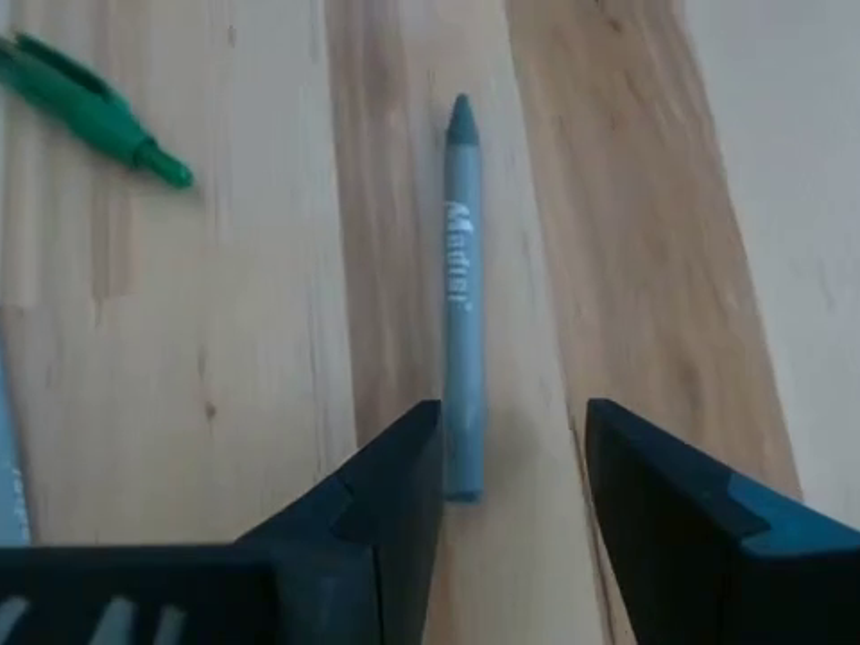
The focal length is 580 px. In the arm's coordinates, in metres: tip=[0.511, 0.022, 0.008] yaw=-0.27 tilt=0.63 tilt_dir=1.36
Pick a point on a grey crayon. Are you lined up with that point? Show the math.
Grey crayon: pixel (459, 294)
Where the gripper would land, going straight down: (519, 426)
Offset right in the picture ~ -0.013 m
Offset up in the picture ~ 0.027 m
Picture right, in the arm's axes = (cos(yaw), sin(yaw)) = (cos(-0.27), sin(-0.27)) = (0.964, -0.267)
Picture up, in the arm's axes = (-sin(yaw), cos(yaw)) = (0.267, 0.964)
Move = offset right * picture right + offset up * picture up = -0.013 * (0.964, -0.267) + 0.027 * (0.267, 0.964) = (-0.005, 0.029) m
Target = tip + move = (0.511, 0.022) + (-0.005, 0.029) = (0.506, 0.051) m
Distance to move = sqrt((-0.005)**2 + 0.029**2) = 0.029 m
Lined up (within 0.02 m)? 0.029 >= 0.02, so no
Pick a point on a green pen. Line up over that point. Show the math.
Green pen: pixel (52, 88)
Where the gripper would land, going straight down: (519, 426)
Offset right in the picture ~ -0.104 m
Offset up in the picture ~ 0.074 m
Picture right, in the arm's axes = (cos(yaw), sin(yaw)) = (cos(-0.27), sin(-0.27)) = (0.964, -0.267)
Picture up, in the arm's axes = (-sin(yaw), cos(yaw)) = (0.267, 0.964)
Move = offset right * picture right + offset up * picture up = -0.104 * (0.964, -0.267) + 0.074 * (0.267, 0.964) = (-0.080, 0.099) m
Target = tip + move = (0.511, 0.022) + (-0.080, 0.099) = (0.431, 0.121) m
Distance to move = sqrt((-0.080)**2 + 0.099**2) = 0.127 m
Already lined up (within 0.02 m)? 0.127 >= 0.02, so no
